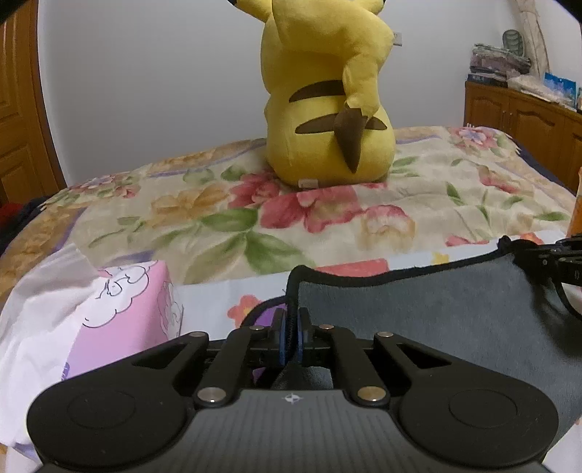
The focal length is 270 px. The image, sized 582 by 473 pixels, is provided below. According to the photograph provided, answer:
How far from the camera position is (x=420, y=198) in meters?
0.397

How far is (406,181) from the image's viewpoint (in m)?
0.441

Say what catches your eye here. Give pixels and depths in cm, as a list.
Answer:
- pink tissue box (120,313): 13.3 cm
- floral quilt (418,204): 38.2 cm
- grey towel (429,313): 18.3 cm
- big yellow plush toy (327,102): 36.6 cm

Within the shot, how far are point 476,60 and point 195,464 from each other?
2.028 m

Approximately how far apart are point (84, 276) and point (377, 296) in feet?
0.711

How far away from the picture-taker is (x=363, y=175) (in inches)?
16.42

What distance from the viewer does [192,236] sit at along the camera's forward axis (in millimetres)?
350

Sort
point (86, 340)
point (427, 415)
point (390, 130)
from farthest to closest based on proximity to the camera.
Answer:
point (390, 130) → point (86, 340) → point (427, 415)

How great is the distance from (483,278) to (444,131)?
0.701 metres

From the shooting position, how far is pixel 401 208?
1.231 ft

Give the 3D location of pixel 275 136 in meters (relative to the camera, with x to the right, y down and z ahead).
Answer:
(-0.031, -0.194, 0.425)

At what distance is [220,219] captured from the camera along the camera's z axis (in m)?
0.379

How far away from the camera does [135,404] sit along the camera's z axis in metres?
0.049

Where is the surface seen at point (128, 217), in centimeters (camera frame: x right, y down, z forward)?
(-29.1, -6.1, 41.1)

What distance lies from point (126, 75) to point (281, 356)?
1.551 meters

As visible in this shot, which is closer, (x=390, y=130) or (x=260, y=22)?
(x=390, y=130)

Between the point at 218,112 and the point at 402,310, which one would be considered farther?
the point at 218,112

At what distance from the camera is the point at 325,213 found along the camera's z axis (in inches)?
14.61
